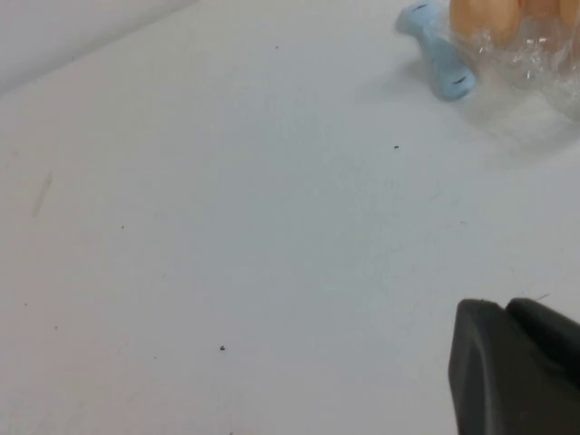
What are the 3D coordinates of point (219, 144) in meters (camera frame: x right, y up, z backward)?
(-0.058, 0.063, -0.441)

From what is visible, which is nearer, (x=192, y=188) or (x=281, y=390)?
(x=281, y=390)

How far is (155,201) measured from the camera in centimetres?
41.6

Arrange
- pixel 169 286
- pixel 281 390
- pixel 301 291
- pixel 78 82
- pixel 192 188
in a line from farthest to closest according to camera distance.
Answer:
1. pixel 78 82
2. pixel 192 188
3. pixel 169 286
4. pixel 301 291
5. pixel 281 390

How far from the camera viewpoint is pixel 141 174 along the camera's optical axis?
1.490ft

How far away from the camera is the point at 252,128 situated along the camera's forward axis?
0.441 metres

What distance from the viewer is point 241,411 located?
0.850 feet

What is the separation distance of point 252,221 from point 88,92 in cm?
36.8

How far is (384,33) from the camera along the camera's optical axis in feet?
1.525

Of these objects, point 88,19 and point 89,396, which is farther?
point 88,19

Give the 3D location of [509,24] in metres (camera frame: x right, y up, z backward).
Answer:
(0.140, 0.127, -0.356)

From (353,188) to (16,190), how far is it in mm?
341

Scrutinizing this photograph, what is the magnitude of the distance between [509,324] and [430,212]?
20.9 centimetres

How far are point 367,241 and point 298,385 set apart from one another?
90 mm

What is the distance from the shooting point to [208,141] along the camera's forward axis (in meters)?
0.451

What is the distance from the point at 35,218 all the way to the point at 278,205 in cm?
23.2

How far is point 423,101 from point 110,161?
0.277 m

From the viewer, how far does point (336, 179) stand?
1.157ft

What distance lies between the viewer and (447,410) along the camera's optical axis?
0.735 feet

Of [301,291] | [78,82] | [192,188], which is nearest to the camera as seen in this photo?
[301,291]

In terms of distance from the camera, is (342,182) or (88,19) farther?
(88,19)

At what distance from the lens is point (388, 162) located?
34.6cm

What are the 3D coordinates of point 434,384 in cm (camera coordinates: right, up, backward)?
(6.0, -6.8, -23.4)
